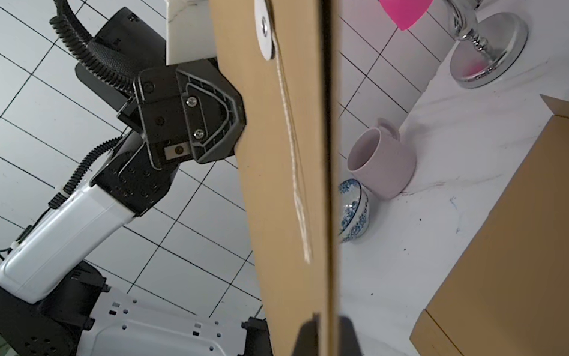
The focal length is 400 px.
Which of these two is further from the camera: point (81, 192), point (498, 27)?
point (498, 27)
Which one is more in the foreground, point (159, 252) or point (18, 340)?
point (18, 340)
Camera-wise, point (565, 265) or point (69, 151), which is closer?
point (565, 265)
What's the depth to point (353, 206)?
30.9 in
Calculate the distance from point (498, 27) to point (18, 340).
32.6 in
